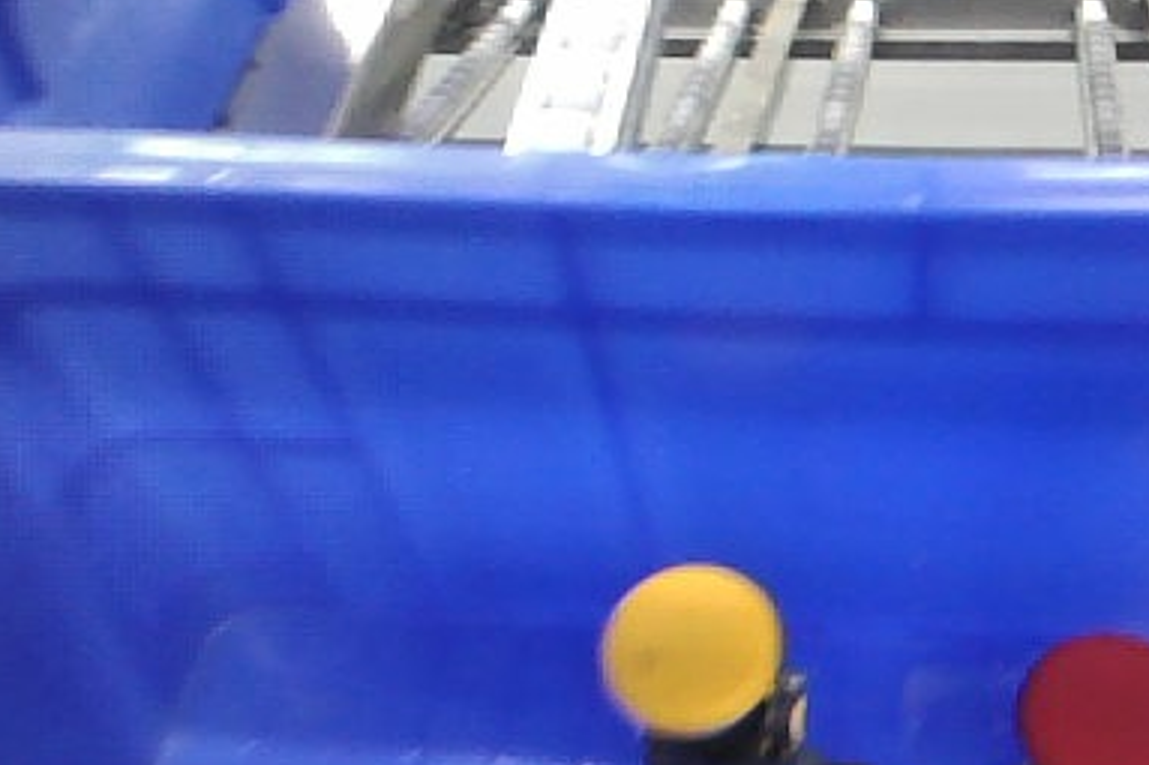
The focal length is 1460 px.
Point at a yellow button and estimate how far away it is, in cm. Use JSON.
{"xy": [694, 643], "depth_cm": 30.2}
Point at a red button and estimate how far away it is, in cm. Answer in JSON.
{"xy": [1114, 712], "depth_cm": 28.9}
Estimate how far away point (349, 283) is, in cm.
29.2
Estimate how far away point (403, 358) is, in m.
0.310
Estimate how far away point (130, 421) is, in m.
0.338
